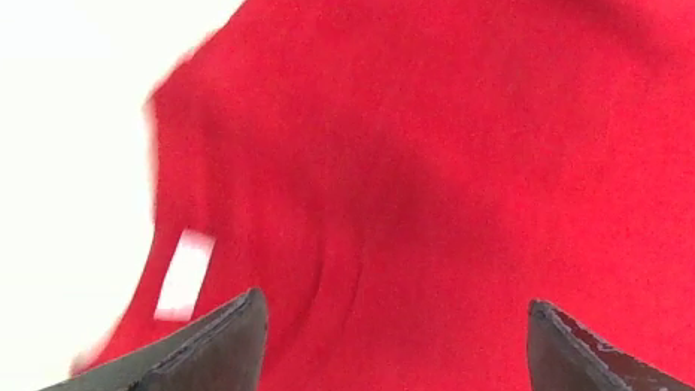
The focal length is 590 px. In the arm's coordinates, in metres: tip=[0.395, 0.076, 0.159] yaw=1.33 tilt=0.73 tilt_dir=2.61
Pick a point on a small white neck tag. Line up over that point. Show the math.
Small white neck tag: at (190, 260)
Spot straight below the gripper: (339, 223)
Error right in the picture ~ -0.071 m
Error up in the picture ~ -0.017 m
Picture right, in the arm's axes = (cos(yaw), sin(yaw)) = (cos(1.33), sin(1.33)) = (0.238, 0.971)
Picture up, in the arm's axes = (-sin(yaw), cos(yaw)) = (-0.971, 0.238)
Move = error right * picture right + error up * picture up = -0.071 * (0.238, 0.971) + (-0.017) * (-0.971, 0.238) = (0.000, -0.073) m
Target = tip + move = (0.395, 0.076) + (0.000, -0.073) = (0.395, 0.003) m
Length of the move = sqrt(0.000**2 + (-0.073)**2) = 0.073 m
Lined up before moving (within 0.02 m)? 0.073 >= 0.02, so no
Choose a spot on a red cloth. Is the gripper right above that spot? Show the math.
Red cloth: at (469, 111)
Spot straight below the gripper: (339, 223)
Error right in the picture ~ 0.063 m
Error up in the picture ~ 0.054 m
Picture right, in the arm's axes = (cos(yaw), sin(yaw)) = (cos(1.33), sin(1.33)) = (0.238, 0.971)
Picture up, in the arm's axes = (-sin(yaw), cos(yaw)) = (-0.971, 0.238)
Move = error right * picture right + error up * picture up = 0.063 * (0.238, 0.971) + 0.054 * (-0.971, 0.238) = (-0.037, 0.074) m
Target = tip + move = (0.395, 0.076) + (-0.037, 0.074) = (0.358, 0.150) m
Length of the move = sqrt((-0.037)**2 + 0.074**2) = 0.083 m
Lined up (within 0.02 m)? 0.083 >= 0.02, so no
